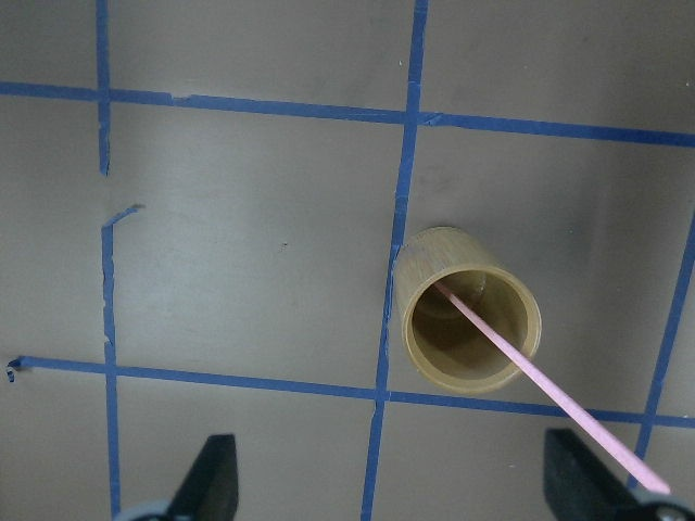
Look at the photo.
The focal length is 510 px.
The estimated depth of pixel (544,136) from the camera is 39.1 centimeters.
Along the camera's viewing axis, pixel (348,352) is 44.0 centimeters out.
The distance of pixel (292,218) from pixel (544,136) is about 20.9 centimeters.
The camera's distance to pixel (52,139) comes out to 41.0 centimeters.
The distance from pixel (348,352) to pixel (133,297) is 19.2 centimeters.
The depth of pixel (292,218) is 41.5 centimeters.
The camera sees pixel (181,220) at a depth of 42.0 centimeters.
The camera's distance to pixel (206,33) comes out to 38.6 centimeters.
